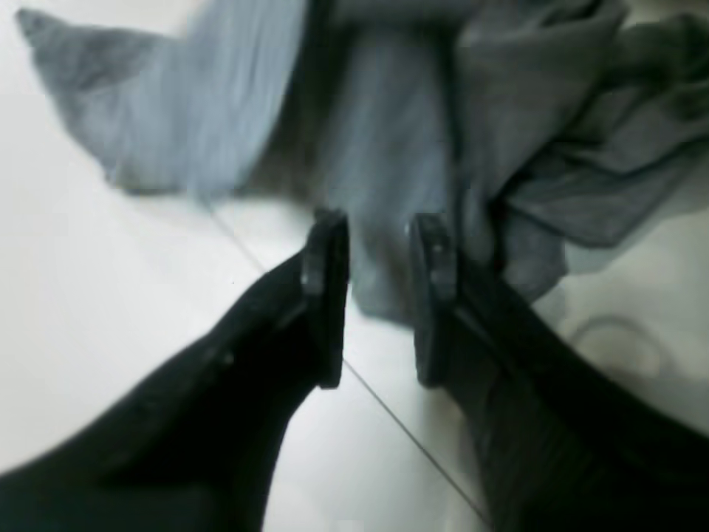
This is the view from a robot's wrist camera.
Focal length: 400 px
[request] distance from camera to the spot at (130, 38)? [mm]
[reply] Approximately 291 millimeters.
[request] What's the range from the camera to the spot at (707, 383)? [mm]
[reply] The depth is 223 millimeters.
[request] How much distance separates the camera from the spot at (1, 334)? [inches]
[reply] It's roughly 10.5 inches from the lens.
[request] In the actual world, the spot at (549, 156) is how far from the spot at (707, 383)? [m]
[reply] Looks like 0.168 meters.
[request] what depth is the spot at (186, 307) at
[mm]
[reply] 262 millimeters from the camera.
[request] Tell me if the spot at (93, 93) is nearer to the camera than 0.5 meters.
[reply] Yep.
